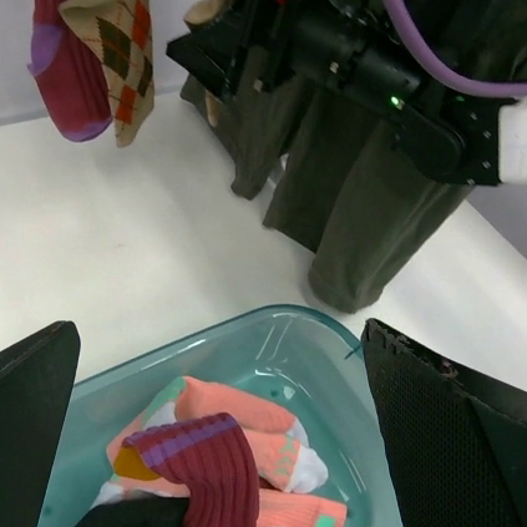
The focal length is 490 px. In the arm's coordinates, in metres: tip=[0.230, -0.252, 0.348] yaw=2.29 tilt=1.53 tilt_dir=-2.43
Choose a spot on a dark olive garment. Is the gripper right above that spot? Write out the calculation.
Dark olive garment: at (350, 199)
Going straight down, the gripper lands at: (148, 513)
Offset right in the image ≈ 0.168 m
Offset up in the image ≈ 0.270 m
Image right, in the arm's axes = (cos(yaw), sin(yaw)) = (cos(2.29), sin(2.29)) = (-0.659, 0.752)
Image up, in the arm's axes = (-sin(yaw), cos(yaw)) = (-0.752, -0.659)
Move = offset right × image right + offset up × image up = 0.168 × (-0.659, 0.752) + 0.270 × (-0.752, -0.659) = (-0.314, -0.052) m
Target = tip + move = (0.230, -0.252) + (-0.314, -0.052) = (-0.084, -0.304) m
Length of the move = √((-0.314)² + (-0.052)²) = 0.318 m
Lined up (within 0.02 m)? 0.318 ≥ 0.02, so no
